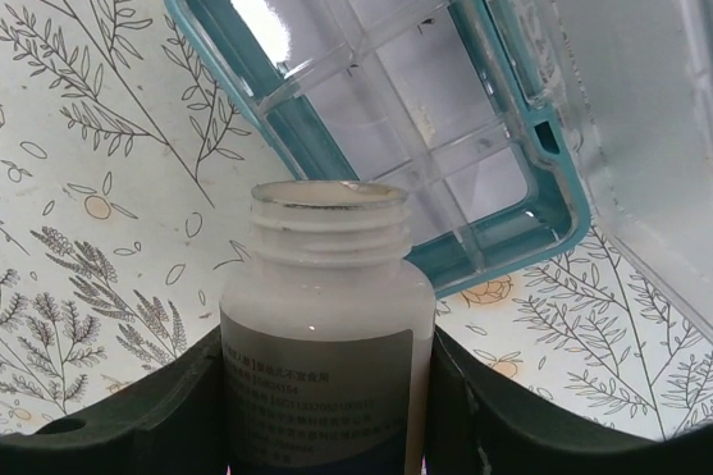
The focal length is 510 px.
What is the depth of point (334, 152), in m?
0.14
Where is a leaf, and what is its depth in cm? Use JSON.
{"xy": [176, 272], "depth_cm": 18.4}
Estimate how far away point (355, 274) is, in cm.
10.1
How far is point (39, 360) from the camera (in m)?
0.23
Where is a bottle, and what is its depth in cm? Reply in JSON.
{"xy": [327, 316], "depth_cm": 9.8}
